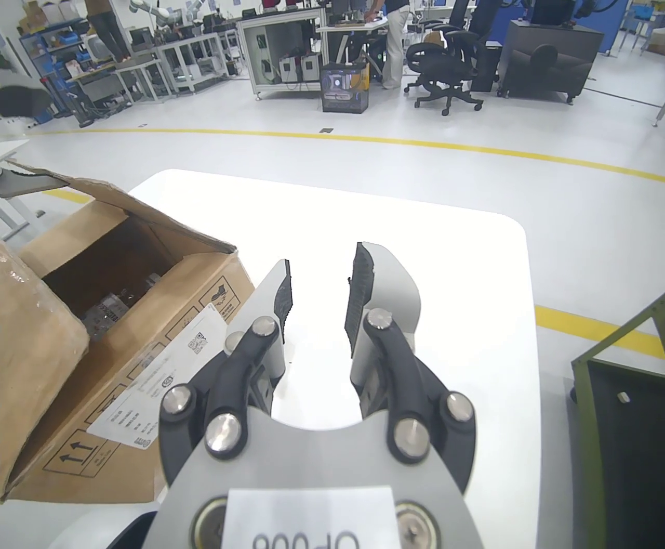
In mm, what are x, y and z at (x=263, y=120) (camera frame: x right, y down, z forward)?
(-635, -1609, 2670)

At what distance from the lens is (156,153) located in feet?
8.063

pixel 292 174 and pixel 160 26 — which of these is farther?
pixel 160 26

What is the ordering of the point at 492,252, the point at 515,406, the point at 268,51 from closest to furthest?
the point at 515,406, the point at 492,252, the point at 268,51

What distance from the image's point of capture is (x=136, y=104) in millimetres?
4125

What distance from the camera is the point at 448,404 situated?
0.066 m

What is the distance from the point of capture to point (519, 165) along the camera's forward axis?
1.604m

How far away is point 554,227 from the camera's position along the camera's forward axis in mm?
1212

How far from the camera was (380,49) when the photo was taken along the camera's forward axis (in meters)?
2.750

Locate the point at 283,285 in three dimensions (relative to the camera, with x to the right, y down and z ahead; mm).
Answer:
(-17, 8, 109)

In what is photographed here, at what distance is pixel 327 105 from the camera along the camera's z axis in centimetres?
257.8

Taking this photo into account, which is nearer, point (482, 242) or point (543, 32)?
point (482, 242)

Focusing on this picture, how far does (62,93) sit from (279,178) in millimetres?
5302

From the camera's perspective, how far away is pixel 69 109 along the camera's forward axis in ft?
13.350

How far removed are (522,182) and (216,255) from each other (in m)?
1.913

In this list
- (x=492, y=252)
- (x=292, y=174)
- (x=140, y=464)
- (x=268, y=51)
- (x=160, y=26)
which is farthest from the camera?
(x=160, y=26)

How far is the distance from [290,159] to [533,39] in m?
2.638

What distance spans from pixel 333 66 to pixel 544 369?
2894mm

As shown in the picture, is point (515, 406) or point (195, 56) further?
point (195, 56)

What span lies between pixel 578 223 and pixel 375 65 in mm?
2862

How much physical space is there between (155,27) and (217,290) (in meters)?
6.278

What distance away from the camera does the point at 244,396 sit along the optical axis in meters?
0.066

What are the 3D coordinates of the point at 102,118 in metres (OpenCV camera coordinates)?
(-3.599, -2.479, 3.848)
